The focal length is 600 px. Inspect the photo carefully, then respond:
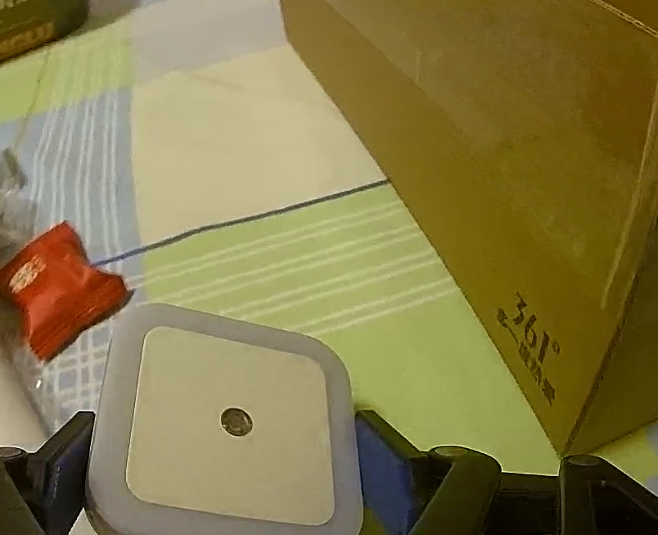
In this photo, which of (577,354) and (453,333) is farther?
(453,333)

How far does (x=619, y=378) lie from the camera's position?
0.476 ft

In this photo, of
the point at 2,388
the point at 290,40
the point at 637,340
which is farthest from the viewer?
the point at 290,40

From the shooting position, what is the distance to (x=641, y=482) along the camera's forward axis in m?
0.171

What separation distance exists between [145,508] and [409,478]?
0.157 feet

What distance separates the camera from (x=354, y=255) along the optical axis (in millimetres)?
257

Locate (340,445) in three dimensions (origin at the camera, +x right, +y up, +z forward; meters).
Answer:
(0.003, -0.037, 0.126)

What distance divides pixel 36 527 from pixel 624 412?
0.157 m

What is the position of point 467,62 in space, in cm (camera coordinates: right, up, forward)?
(4.1, 5.7, 16.4)

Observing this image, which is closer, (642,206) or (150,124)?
(642,206)

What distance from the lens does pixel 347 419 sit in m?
0.132

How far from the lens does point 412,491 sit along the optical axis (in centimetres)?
9.9

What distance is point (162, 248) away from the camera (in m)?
0.269

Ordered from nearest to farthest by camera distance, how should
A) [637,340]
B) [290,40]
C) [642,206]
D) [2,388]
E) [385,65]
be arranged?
[642,206] → [637,340] → [2,388] → [385,65] → [290,40]

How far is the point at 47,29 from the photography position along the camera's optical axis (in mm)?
461

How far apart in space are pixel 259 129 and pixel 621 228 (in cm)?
24.6

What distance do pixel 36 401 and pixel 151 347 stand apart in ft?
0.371

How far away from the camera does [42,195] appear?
310mm

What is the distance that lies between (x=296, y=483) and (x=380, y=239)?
0.157 meters

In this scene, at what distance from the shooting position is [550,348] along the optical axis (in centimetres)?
16.7

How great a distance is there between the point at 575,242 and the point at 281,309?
0.129 m

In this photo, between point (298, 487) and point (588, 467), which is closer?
point (588, 467)

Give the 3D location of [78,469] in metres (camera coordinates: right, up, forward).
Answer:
(-0.047, -0.039, 0.105)
